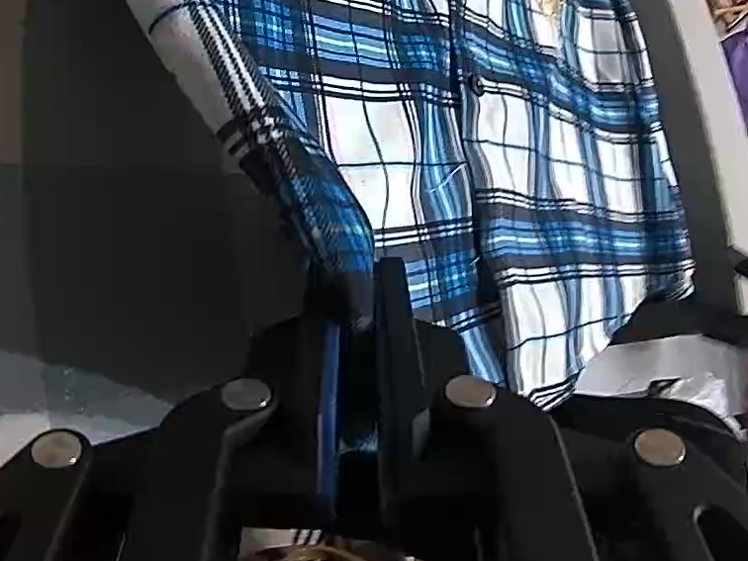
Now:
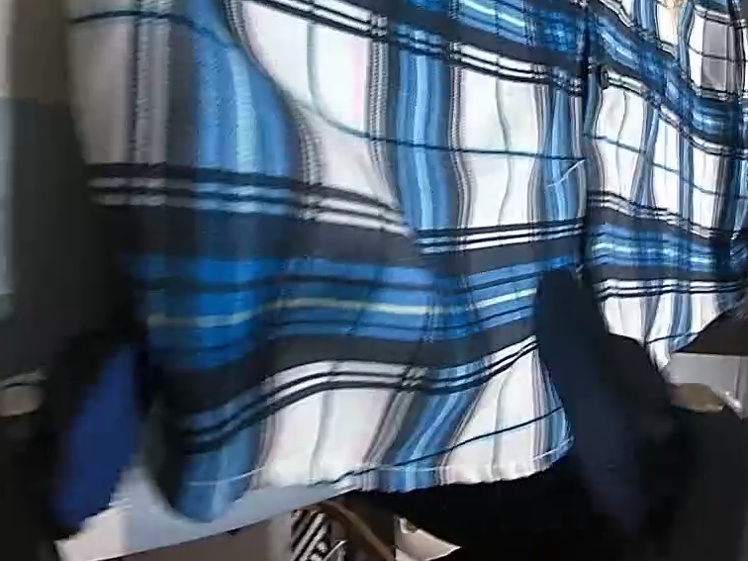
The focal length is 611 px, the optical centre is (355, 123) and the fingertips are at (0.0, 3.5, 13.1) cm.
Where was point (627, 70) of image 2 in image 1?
[503, 77]
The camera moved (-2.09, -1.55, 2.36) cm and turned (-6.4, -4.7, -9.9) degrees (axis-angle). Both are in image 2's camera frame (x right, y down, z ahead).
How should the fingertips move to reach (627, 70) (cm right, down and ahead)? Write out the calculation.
In image 1: (503, 77)
Lens distortion: too large to triangulate
Depth: about 23.9 cm
Right of the camera: about 11.5 cm
Down from the camera: about -2.2 cm
Offset = (right, down, depth) - fingertips = (11.5, -2.2, 23.9) - (0.0, 3.5, 13.1) = (11.5, -5.7, 10.8) cm
Between the fingers? no
